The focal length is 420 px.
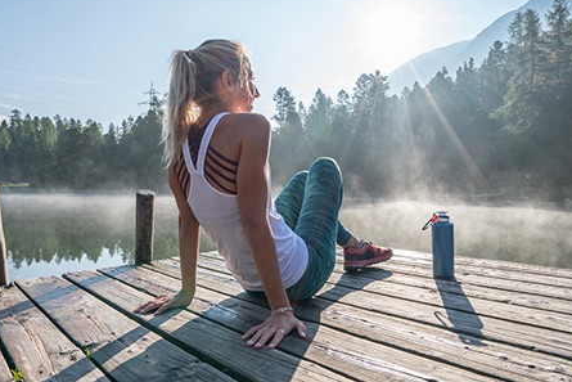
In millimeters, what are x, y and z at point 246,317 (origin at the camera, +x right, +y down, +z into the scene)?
(-201, 629, 2077)

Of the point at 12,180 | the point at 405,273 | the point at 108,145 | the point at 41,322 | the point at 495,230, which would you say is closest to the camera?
the point at 41,322

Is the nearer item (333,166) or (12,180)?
(333,166)

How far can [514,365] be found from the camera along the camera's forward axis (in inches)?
59.1

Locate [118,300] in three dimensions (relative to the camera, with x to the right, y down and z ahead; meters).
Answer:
(-0.99, 0.65, 2.45)

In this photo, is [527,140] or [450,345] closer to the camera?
[450,345]

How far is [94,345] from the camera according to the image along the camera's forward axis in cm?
175

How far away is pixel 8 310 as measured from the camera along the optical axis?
7.64 feet

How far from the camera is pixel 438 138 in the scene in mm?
36624

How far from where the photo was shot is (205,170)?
1.71 metres

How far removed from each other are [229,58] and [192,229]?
2.86ft

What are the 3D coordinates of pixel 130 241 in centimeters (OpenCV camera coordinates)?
(-530, 170, 1403)

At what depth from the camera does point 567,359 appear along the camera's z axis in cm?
156

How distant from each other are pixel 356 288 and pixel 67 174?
46.5 metres

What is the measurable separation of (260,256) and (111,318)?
997 mm

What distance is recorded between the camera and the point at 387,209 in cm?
2254

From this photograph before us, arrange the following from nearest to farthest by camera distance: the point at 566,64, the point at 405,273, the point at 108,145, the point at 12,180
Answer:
the point at 405,273, the point at 566,64, the point at 108,145, the point at 12,180

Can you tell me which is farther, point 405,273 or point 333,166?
point 405,273

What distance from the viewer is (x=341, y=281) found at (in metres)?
2.84

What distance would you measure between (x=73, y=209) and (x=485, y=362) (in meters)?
28.4

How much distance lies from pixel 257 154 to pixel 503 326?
1368 mm

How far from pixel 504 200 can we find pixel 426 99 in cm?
1449

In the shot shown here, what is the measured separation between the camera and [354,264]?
3.10m
